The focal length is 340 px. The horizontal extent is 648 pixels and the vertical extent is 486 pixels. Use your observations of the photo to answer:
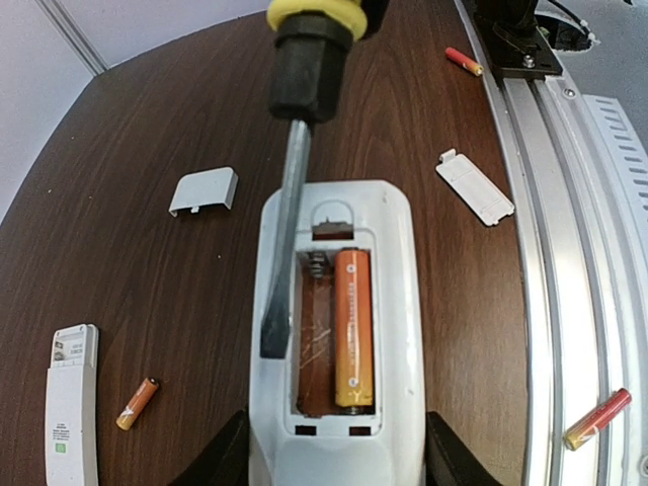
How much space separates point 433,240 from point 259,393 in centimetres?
14.5

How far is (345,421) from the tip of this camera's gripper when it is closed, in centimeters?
2.0

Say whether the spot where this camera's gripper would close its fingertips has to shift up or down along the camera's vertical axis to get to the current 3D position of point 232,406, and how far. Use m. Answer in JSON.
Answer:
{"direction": "down", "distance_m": 0.036}

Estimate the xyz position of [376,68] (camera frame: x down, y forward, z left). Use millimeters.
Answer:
(-174, 288, -40)

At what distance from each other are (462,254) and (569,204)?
0.280 feet

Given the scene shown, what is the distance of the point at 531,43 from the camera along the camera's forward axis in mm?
244

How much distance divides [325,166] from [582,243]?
183mm

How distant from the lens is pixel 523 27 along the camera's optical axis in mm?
249

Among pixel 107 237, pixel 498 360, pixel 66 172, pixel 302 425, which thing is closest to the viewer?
pixel 302 425

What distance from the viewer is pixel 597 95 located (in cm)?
21.4

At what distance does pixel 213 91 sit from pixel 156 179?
12.7 centimetres

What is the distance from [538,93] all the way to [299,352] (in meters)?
0.28

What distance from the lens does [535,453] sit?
0.13 m

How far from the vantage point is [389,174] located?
0.23 meters

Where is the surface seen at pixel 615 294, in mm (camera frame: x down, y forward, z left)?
(24, 151, -164)

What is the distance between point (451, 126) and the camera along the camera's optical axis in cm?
23.4

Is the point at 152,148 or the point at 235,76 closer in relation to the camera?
the point at 152,148

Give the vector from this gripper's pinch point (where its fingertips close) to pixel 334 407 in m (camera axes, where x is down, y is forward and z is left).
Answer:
(-0.011, -0.007, 0.001)

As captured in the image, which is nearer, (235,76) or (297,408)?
(297,408)

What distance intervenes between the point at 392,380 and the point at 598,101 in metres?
0.30

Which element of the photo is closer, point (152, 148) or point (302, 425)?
point (302, 425)

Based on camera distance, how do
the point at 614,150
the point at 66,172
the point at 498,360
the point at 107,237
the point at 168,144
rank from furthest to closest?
1. the point at 66,172
2. the point at 168,144
3. the point at 107,237
4. the point at 614,150
5. the point at 498,360

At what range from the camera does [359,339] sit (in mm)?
86

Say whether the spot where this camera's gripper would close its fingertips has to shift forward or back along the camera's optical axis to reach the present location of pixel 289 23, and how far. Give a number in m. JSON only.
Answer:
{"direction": "back", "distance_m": 0.042}

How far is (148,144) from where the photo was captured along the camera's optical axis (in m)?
0.32

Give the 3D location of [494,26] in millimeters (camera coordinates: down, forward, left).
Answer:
(-224, 260, -160)

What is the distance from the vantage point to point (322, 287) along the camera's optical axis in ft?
0.33
